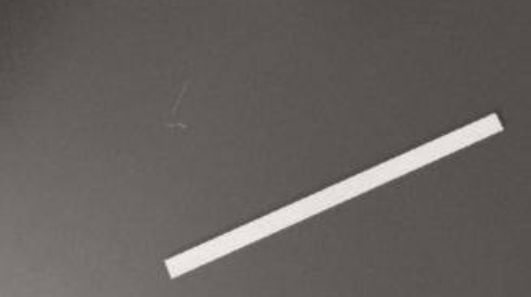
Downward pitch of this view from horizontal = 86°
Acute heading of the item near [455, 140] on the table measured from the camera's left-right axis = 24°
